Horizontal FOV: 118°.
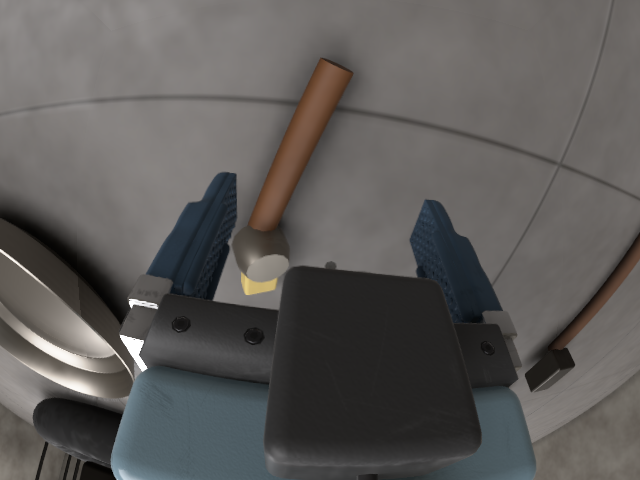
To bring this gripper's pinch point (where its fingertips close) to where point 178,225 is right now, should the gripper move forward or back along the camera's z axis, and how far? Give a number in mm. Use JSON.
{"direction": "back", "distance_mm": 49}

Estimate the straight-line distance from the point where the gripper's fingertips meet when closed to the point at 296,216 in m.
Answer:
0.132

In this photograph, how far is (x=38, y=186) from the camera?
24.7cm

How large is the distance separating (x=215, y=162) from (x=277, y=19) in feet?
0.421

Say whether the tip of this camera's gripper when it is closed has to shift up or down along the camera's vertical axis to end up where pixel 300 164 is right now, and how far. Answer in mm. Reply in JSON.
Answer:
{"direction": "up", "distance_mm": 41}

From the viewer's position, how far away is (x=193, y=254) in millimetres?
98

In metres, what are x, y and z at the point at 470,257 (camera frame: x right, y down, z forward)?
(0.062, 0.007, 0.118)

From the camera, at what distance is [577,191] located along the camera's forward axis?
0.876ft

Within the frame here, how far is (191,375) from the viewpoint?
0.058m

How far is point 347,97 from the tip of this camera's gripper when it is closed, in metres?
0.111

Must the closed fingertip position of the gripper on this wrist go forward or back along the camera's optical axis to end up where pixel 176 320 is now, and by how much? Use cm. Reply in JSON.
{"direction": "back", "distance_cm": 9.1}

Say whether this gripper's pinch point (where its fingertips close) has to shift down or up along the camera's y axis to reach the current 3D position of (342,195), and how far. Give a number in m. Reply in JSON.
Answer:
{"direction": "up", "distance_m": 0.023}

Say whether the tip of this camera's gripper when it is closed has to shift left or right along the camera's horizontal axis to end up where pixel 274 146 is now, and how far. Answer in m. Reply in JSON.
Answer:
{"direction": "left", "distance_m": 0.042}

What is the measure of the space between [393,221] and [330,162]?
0.286ft

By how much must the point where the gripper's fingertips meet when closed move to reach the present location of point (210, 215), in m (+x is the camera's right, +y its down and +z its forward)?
(-0.048, 0.007, -0.041)

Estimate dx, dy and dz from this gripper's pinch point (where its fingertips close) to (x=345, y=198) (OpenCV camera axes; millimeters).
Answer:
(18, -21, 118)

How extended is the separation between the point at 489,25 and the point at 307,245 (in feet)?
0.858

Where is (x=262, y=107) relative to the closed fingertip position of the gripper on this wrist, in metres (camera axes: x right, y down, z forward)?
(-0.049, -0.086, 0.064)

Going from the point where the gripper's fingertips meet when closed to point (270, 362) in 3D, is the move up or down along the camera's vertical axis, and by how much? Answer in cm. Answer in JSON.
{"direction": "down", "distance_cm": 4.3}

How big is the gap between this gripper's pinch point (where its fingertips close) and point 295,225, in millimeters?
139
